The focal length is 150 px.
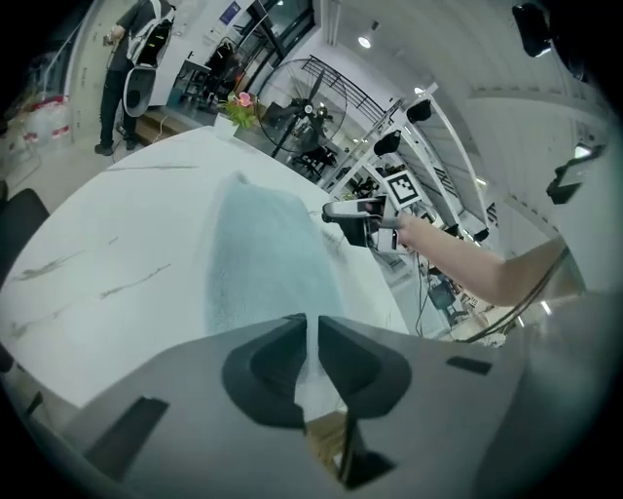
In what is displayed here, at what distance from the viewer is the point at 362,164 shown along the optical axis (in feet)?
3.680

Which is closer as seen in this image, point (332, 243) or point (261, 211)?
point (261, 211)

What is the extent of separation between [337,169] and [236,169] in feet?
5.466

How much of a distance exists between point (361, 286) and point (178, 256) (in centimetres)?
34.7

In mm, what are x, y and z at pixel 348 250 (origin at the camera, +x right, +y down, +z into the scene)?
(107, 14, 413)

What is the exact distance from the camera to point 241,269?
0.171m

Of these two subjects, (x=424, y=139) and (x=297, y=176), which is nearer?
(x=297, y=176)

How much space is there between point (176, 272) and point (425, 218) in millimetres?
2165

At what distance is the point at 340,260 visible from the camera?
35.0 centimetres

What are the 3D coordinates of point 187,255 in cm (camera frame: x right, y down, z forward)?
(-13.6, 1.1, 13.5)

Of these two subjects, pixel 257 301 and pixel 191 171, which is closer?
pixel 257 301

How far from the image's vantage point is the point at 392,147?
3.100 ft

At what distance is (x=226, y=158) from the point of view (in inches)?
12.37

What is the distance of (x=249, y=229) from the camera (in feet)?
0.723

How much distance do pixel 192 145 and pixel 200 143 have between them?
0.033 m

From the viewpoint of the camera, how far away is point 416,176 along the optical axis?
1.624m

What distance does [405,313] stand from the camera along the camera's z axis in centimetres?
128.2

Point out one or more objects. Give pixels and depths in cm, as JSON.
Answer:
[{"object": "pinched towel", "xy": [262, 252], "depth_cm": 20.8}]
